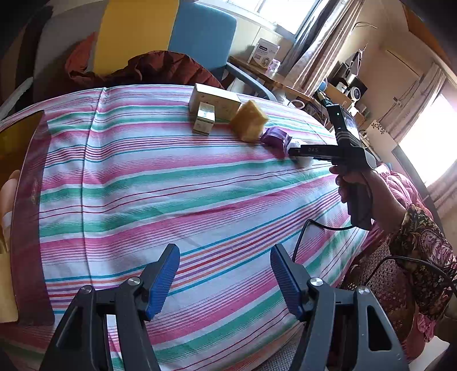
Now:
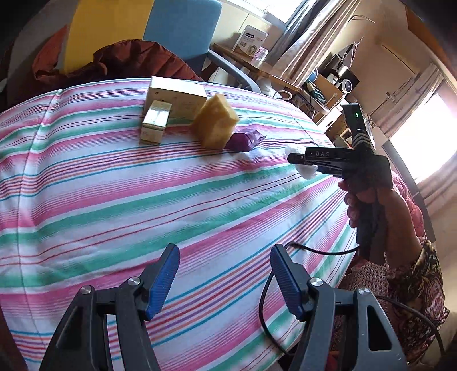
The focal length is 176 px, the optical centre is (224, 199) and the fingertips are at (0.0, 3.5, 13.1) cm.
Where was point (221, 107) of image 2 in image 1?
[255, 109]
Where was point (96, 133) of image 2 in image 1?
[155, 122]
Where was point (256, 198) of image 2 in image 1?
[283, 178]
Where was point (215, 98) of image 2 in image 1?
[249, 102]
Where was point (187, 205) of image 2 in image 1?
[235, 176]
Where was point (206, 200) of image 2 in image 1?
[247, 174]
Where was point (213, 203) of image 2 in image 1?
[253, 177]
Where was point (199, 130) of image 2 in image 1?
[238, 126]
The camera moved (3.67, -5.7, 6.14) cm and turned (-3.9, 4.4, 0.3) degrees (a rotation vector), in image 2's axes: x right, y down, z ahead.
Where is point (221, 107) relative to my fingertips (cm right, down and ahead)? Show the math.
Match in image 1: (255, 109)
Lens distortion: too large to triangulate
Depth by eye ≈ 21.8 cm
Right of the camera ≈ -0.5 cm
Down from the camera ≈ -12.6 cm
Offset = (right, down, depth) − fingertips = (-0.5, -12.6, 21.8) − (0.0, 3.5, 13.1) = (-0.5, -16.1, 8.7) cm
Between the fingers? no
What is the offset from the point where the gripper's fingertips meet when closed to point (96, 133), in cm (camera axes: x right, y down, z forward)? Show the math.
Match in image 1: (155, 122)
Lens distortion: too large to triangulate
Depth by eye ≈ 18.0 cm
Right of the camera ≈ -17.5 cm
Down from the camera ≈ -9.0 cm
Offset = (right, down, depth) − fingertips = (-17.5, -9.0, 18.0) − (0.0, 3.5, 13.1) = (-17.5, -12.5, 4.9) cm
Between the fingers? no
